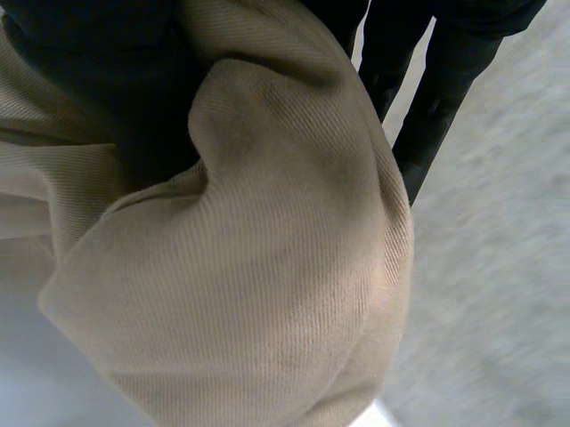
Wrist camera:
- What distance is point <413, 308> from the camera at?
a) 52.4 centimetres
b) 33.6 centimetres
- a
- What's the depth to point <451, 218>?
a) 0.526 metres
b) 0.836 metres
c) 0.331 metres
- a
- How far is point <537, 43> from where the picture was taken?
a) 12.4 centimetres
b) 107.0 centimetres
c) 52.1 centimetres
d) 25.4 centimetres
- c
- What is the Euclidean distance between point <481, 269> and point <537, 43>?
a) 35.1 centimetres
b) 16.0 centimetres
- a
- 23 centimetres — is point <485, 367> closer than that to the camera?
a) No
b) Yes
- a
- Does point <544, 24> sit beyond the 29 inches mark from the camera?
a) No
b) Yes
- a
